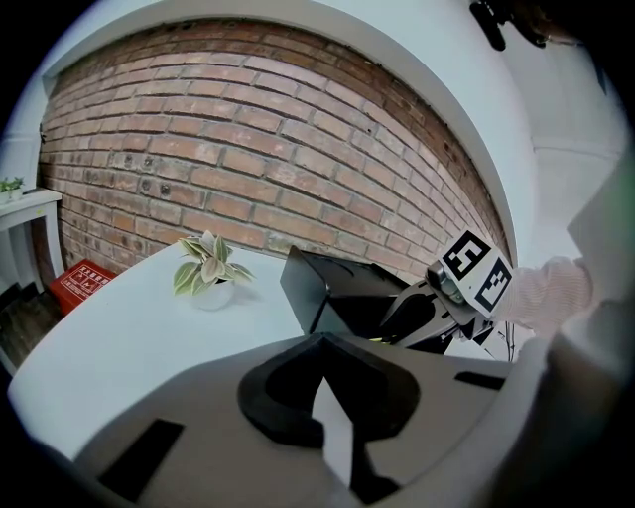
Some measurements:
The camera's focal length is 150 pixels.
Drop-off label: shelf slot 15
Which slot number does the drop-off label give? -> Slot 15
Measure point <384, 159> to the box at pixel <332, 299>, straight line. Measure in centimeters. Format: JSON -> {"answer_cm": 44.6}
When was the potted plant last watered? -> The photo can't show when it was last watered.
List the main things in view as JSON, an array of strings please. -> ["brick wall", "white table", "potted plant", "black box-like object", "black and white square markers", "red object with white lettering", "gripper"]
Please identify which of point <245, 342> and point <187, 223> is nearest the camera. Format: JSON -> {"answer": "point <245, 342>"}
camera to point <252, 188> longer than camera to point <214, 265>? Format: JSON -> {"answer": true}
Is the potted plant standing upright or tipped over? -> Standing upright
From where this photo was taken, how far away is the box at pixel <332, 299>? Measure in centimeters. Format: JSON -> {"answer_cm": 16.9}
